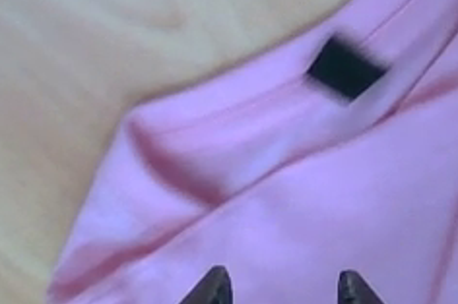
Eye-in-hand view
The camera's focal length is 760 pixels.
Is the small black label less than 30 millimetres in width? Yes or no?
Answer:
yes
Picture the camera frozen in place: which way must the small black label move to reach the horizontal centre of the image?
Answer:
left
